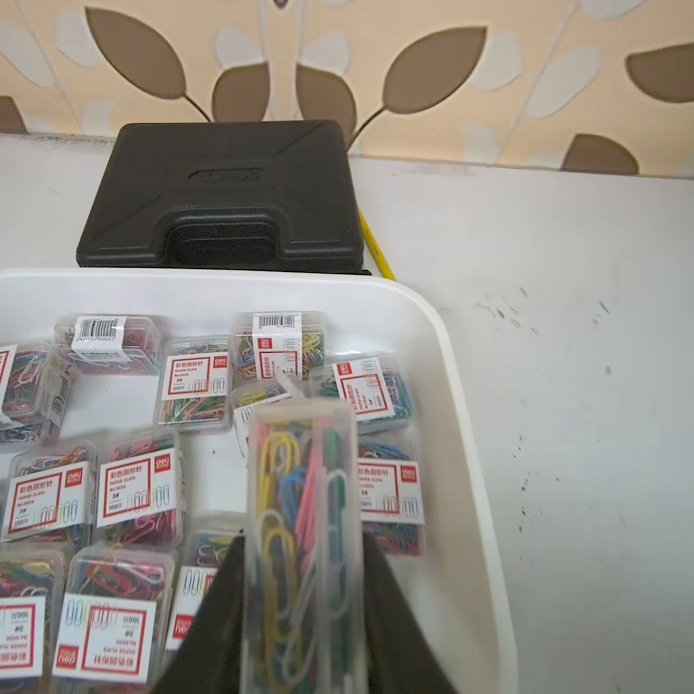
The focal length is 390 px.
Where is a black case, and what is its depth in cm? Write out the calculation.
Position in the image: (236, 196)
Edge pixels: (98, 191), (354, 197)
Size in pixels = sqrt((354 - 98)^2 + (197 - 191)^2) = 256 px
Real size: about 23.2 cm
Depth = focal length * real size / size in pixels = 390 * 23.2 / 256 = 35.3 cm
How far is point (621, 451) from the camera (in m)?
0.288
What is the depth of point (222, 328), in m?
0.318
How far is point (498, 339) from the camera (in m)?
0.341
